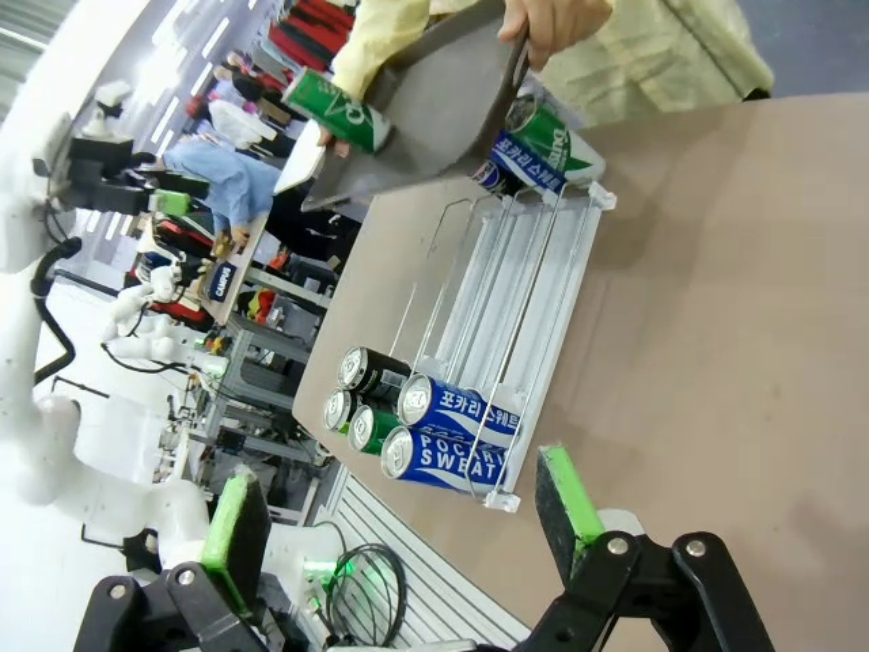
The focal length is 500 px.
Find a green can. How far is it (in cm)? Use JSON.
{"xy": [372, 424], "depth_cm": 52.5}
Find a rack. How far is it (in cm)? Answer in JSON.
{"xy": [505, 295], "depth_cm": 63.2}
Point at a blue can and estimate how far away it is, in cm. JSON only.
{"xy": [439, 408], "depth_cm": 46.0}
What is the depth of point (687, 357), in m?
0.41
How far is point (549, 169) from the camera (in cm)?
58.2
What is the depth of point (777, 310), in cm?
35.1
